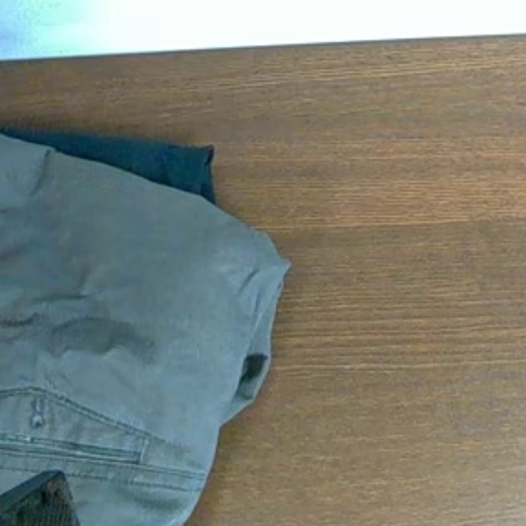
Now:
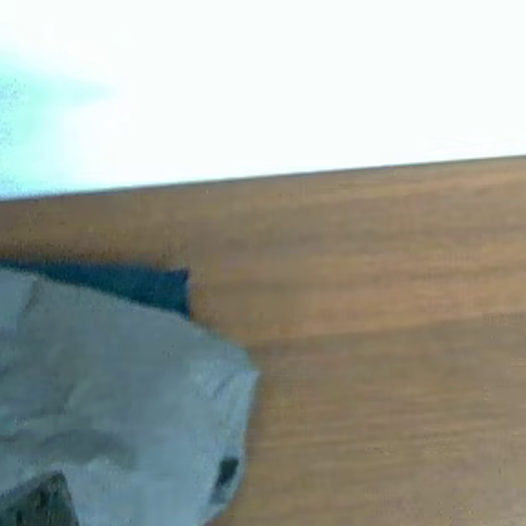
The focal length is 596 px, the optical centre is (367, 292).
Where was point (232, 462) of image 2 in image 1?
[259, 359]
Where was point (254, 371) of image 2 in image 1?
[284, 263]
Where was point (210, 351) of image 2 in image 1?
[237, 238]
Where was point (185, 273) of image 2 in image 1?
[210, 151]
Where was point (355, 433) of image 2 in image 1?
[389, 334]
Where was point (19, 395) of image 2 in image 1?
[31, 276]
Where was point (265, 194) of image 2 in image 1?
[300, 65]
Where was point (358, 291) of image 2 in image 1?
[400, 180]
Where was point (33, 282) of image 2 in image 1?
[45, 153]
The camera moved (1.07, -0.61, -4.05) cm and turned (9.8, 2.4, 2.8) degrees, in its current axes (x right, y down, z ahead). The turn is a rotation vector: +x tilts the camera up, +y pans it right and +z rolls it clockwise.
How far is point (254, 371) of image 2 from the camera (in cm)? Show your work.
In image 1: (284, 263)
Lens distortion: small
With the camera's turn undone = (284, 263) rotated by (-9.8, -2.4, -2.8) degrees = (259, 370)
Parallax in x = 259 - 254 = 5 px, too small to triangulate
Depth: about 40.2 cm
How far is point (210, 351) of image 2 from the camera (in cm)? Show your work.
In image 1: (237, 238)
Lens distortion: small
With the camera's turn undone = (237, 238) rotated by (-9.8, -2.4, -2.8) degrees = (211, 347)
Parallax in y = 347 - 351 = -4 px, too small to triangulate
Depth: about 39.7 cm
